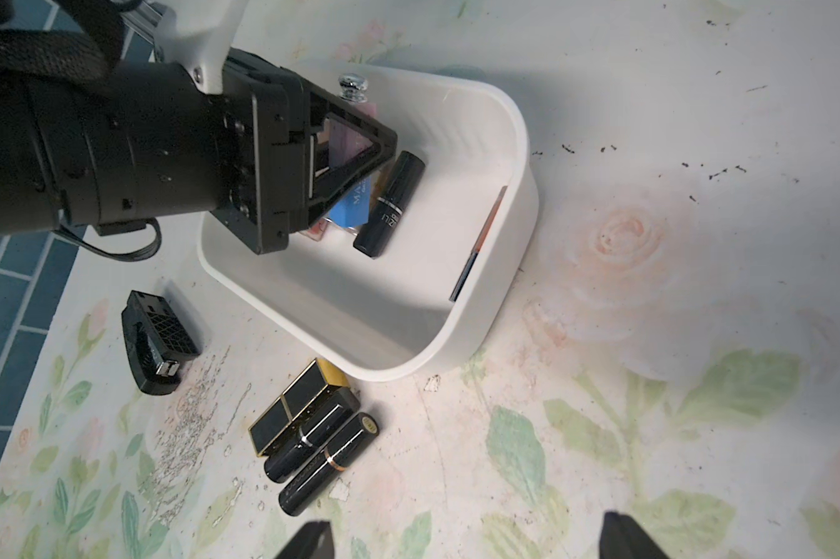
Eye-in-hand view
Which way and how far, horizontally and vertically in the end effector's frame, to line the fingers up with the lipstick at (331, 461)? Left: 3.2 in; down: 4.9 in.
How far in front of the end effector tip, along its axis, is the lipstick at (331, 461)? 5.3 in.
